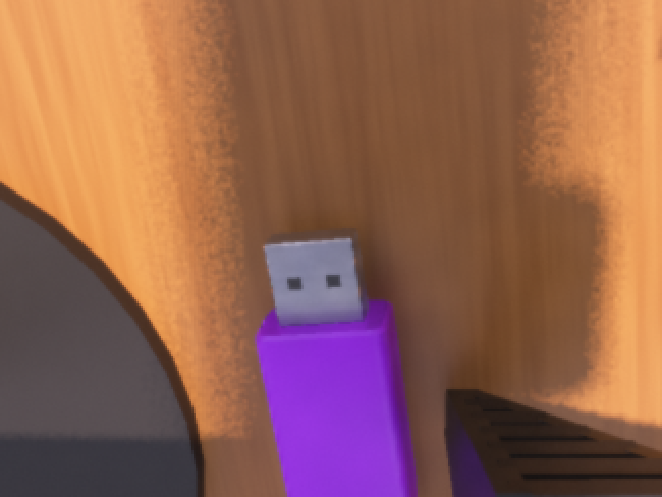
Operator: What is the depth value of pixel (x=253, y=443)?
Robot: Approximately 15.2 centimetres.
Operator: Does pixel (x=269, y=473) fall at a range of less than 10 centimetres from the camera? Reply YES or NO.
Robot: NO.
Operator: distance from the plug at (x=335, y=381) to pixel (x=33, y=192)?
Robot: It's about 5.1 centimetres.
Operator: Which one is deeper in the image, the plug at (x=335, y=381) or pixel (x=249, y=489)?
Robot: That would be pixel (x=249, y=489).
